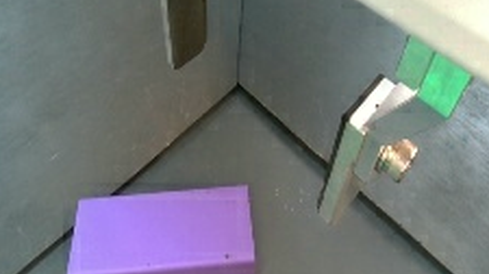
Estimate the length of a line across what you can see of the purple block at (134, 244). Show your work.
Actual size ≈ 14.6 cm
Edges: (72, 250), (249, 235)
Size in the image = sqrt((249 - 72)^2 + (250 - 235)^2) = 178 px
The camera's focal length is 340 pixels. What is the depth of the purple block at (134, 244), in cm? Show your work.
Depth = focal length * actual size / size in the image = 340 * 14.6 / 178 = 27.9 cm
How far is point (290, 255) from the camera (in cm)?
31.5
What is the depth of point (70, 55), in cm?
31.2
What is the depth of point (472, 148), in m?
0.29
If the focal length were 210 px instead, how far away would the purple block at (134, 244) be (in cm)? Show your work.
Depth = focal length * actual size / size in the image = 210 * 14.6 / 178 = 17.2 cm
